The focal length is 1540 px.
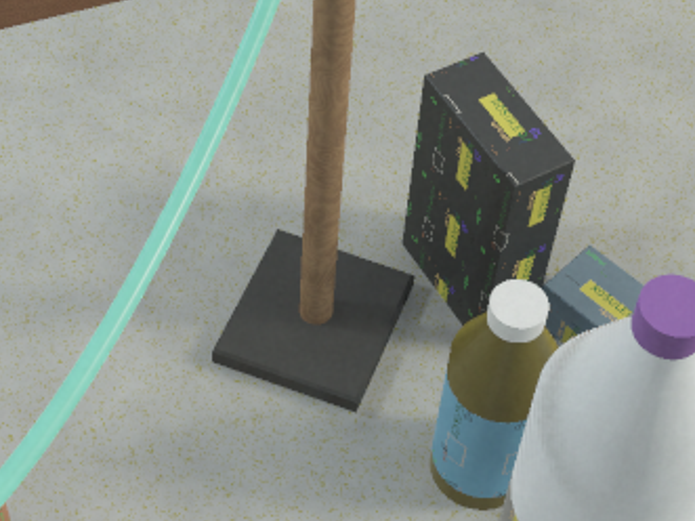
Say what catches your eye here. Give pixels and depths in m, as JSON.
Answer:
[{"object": "bottle", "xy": [490, 396], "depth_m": 0.792}, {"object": "box", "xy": [481, 185], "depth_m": 0.859}]

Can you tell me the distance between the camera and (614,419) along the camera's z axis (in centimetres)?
62.1

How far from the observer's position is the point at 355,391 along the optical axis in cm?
91.2

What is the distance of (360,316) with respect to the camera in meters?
0.94

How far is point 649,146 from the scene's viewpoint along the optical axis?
1059 millimetres

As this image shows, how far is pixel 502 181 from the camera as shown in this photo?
32.85 inches

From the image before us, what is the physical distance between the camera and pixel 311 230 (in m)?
0.87

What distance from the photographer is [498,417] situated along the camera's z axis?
802 mm

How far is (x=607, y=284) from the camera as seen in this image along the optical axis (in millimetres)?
938
